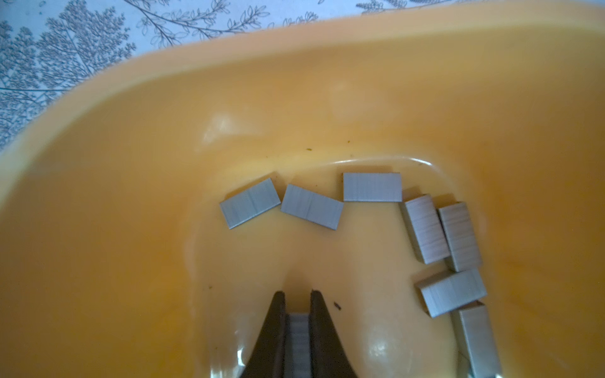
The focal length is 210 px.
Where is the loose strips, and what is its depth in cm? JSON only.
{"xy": [372, 186], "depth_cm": 9.6}
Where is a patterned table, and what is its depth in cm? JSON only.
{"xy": [49, 59], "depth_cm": 11.4}
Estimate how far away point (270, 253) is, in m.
0.099
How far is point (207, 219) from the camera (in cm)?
10.0
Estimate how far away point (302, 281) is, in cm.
9.8
